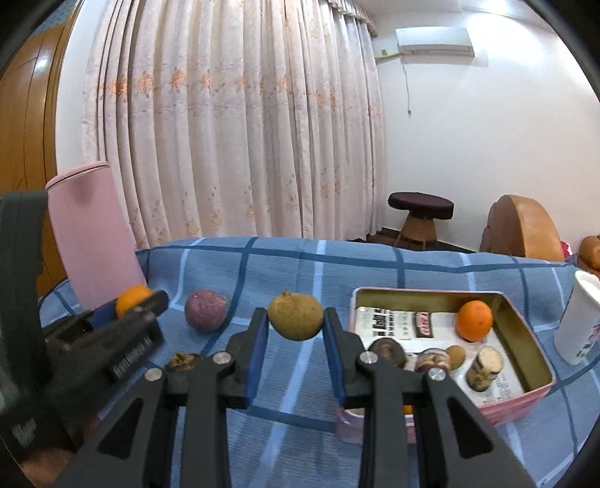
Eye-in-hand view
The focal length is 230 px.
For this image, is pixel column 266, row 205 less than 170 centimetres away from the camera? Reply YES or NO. YES.
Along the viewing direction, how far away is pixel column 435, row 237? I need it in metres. 1.817 metres.
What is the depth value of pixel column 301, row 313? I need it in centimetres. 10.8 centimetres.
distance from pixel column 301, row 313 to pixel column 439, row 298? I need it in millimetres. 200 millimetres.
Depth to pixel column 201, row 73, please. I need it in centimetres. 76.2 centimetres.
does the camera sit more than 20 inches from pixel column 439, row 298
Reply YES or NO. NO.
